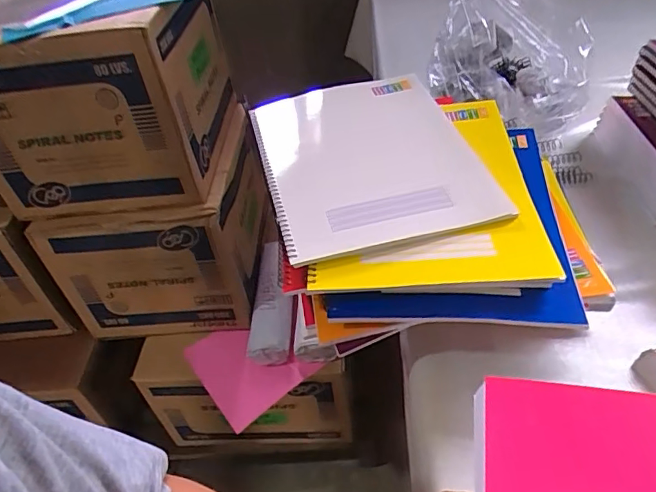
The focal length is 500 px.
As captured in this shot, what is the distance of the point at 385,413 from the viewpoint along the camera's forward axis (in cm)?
125.9

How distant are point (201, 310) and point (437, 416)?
0.643 meters

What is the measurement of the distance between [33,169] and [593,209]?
0.808 metres

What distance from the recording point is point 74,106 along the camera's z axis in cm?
71.9

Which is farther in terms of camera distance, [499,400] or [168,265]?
[168,265]

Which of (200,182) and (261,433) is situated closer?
(200,182)

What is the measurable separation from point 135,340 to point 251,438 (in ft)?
1.091

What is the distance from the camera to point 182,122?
76.8cm

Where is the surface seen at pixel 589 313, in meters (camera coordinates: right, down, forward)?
(0.243, 0.063, 0.468)

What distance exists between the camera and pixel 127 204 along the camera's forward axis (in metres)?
0.830

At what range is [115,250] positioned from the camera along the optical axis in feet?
2.852

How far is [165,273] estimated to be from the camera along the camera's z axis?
0.900 metres

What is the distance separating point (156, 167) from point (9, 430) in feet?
1.964

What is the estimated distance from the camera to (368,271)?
1.347 ft

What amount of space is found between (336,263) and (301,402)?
652mm

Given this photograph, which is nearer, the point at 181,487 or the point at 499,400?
the point at 499,400

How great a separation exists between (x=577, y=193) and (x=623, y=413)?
1.370 feet

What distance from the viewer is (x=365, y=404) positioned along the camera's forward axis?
1266 millimetres

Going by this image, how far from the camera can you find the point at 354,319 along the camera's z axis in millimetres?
408

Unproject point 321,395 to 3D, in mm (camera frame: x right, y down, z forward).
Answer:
(-13, 288, 968)

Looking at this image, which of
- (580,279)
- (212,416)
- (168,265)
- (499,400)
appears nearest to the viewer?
(499,400)

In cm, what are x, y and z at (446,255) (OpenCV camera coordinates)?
(9.8, 0.8, 41.7)

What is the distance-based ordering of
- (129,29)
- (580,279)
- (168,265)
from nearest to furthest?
(580,279) < (129,29) < (168,265)
